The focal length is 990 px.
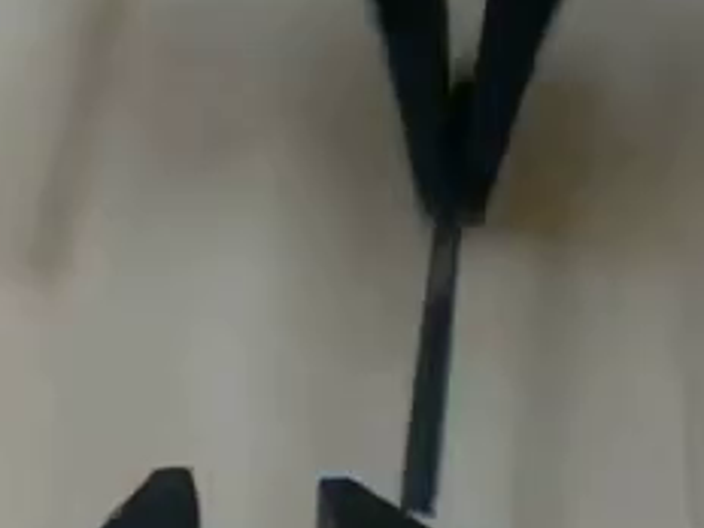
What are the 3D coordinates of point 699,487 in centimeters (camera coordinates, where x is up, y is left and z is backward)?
(-4.0, -6.1, -18.5)

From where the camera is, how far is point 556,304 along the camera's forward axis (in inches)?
8.06

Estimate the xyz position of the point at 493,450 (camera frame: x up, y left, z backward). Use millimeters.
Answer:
(-35, -26, -189)

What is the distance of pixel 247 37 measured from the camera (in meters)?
0.246

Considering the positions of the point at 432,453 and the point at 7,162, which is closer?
the point at 432,453

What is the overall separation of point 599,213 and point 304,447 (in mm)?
78

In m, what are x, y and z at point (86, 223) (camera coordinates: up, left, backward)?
(0.010, 0.061, -0.219)

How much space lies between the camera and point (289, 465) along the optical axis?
0.189 metres

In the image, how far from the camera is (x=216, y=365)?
20.0cm

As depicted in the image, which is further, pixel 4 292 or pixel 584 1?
pixel 584 1

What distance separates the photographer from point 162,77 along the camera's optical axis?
241 millimetres

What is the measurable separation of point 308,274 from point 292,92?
0.050 m

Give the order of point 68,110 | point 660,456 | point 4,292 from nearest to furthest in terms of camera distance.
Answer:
1. point 660,456
2. point 4,292
3. point 68,110

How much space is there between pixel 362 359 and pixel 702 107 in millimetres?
93

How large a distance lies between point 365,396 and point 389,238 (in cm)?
3.7

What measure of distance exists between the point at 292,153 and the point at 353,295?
4.0cm

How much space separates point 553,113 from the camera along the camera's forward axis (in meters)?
0.229

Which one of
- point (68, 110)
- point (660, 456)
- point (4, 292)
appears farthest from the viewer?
point (68, 110)

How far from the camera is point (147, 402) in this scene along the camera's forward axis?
0.196m

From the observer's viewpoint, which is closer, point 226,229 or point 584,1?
point 226,229

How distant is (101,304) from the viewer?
208mm

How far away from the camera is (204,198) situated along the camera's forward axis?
22.1 cm

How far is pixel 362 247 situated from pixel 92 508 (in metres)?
0.078
